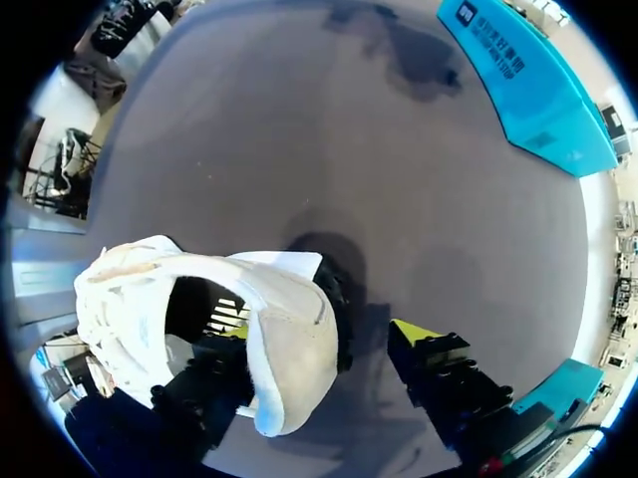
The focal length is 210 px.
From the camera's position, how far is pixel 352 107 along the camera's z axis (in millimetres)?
172

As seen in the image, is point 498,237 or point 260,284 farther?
point 498,237

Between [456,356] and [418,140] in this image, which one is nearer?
[456,356]

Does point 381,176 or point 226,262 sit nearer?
point 226,262

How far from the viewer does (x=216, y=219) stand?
6.46 inches

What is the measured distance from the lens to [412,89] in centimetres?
17.5

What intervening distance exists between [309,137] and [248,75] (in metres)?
0.128

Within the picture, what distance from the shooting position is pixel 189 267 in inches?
3.14

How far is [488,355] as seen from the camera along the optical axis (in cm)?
17.0

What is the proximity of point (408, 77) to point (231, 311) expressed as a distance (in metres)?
0.292

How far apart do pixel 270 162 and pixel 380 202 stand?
0.100 metres

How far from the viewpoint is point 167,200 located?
0.162 meters

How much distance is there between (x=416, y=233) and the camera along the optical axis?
170 millimetres

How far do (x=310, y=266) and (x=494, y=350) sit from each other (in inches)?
9.34

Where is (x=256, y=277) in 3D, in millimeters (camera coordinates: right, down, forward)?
(-33, 14, 85)

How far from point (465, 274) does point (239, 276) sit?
0.618 ft

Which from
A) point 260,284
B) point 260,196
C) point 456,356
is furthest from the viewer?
point 260,196

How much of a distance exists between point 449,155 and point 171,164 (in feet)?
0.948

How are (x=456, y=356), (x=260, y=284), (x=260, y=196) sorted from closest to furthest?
(x=456, y=356) < (x=260, y=284) < (x=260, y=196)

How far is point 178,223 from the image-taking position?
162 millimetres

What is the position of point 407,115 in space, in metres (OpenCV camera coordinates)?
(0.075, -0.132, 0.174)

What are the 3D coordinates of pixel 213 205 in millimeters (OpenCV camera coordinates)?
(-107, -35, 164)

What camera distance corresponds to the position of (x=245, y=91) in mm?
169
